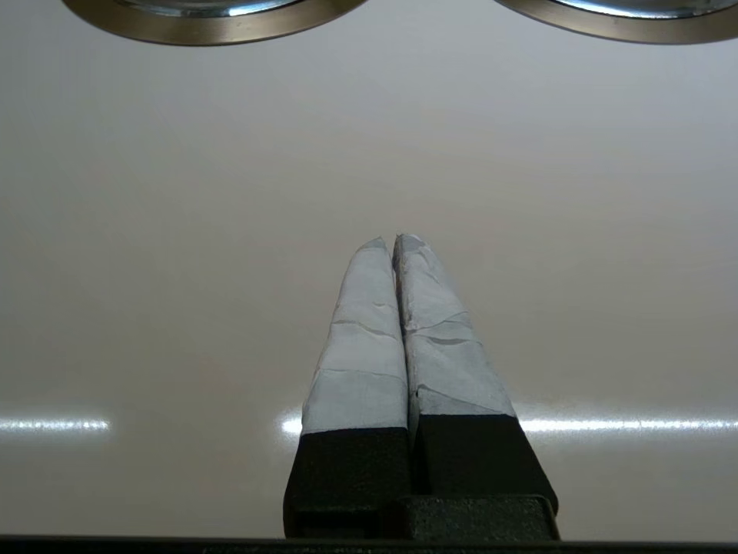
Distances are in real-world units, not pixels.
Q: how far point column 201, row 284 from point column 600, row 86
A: approximately 201 millimetres
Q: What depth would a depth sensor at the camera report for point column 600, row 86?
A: approximately 237 millimetres
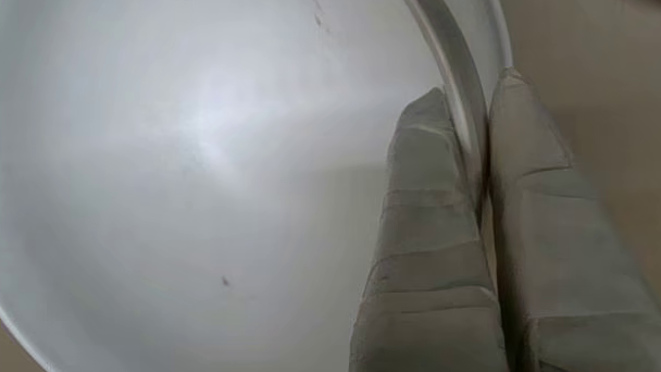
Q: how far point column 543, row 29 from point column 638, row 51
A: approximately 48 millimetres
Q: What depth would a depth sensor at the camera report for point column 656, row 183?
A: approximately 339 millimetres
